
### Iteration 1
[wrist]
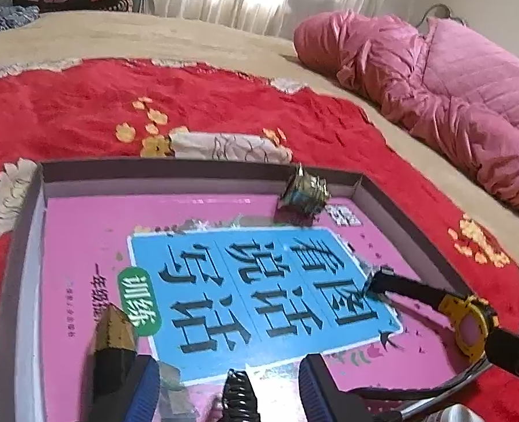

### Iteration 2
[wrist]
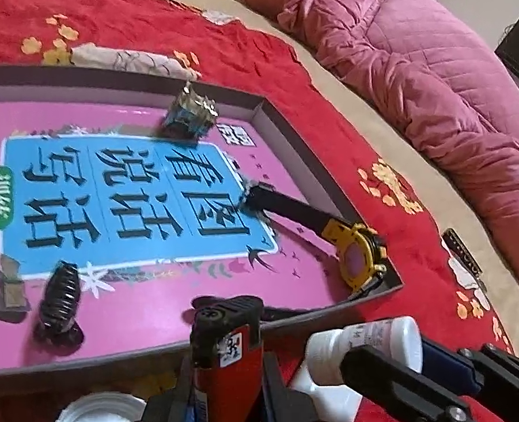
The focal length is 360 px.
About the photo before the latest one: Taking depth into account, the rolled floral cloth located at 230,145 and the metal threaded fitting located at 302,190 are 4.7 inches apart.
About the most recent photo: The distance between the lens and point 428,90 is 27.7 inches.
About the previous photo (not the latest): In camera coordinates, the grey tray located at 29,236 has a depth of 7.1 inches.
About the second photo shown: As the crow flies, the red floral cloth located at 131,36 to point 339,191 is 12.9 inches.
